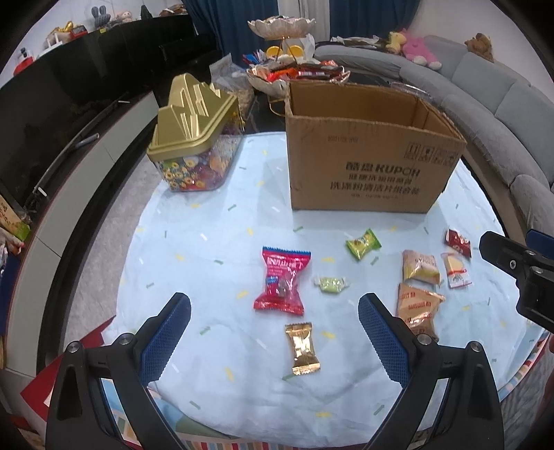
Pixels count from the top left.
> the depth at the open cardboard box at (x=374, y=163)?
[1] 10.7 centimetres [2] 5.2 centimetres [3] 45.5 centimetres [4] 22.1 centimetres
4
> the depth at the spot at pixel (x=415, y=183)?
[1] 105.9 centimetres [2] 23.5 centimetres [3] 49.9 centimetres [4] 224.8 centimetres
2
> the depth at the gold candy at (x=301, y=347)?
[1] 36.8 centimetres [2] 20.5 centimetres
2
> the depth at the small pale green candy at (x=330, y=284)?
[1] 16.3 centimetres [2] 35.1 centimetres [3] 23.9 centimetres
3
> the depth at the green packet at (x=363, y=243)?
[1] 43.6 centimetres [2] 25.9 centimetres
2
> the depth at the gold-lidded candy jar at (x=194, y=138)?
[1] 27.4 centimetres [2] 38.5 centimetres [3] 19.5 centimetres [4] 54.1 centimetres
1
